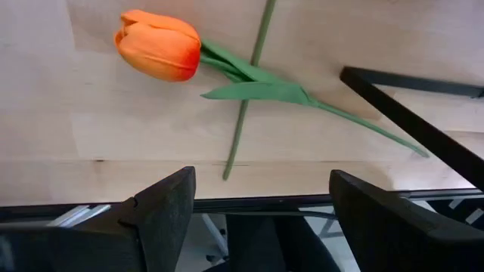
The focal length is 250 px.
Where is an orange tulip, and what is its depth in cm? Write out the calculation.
Location: (156, 41)
Endpoints: (117, 32), (199, 58)
Size in pixels = sqrt((199 - 117)**2 + (58 - 32)**2) = 86 px
Real size ~ 4.2 cm
Distance = focal length * real size / size in pixels = 250 * 4.2 / 86 = 12.2 cm
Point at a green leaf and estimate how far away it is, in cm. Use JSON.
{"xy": [258, 75], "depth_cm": 16.9}
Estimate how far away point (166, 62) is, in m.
0.124
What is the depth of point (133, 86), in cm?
16.9
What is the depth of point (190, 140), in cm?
20.6
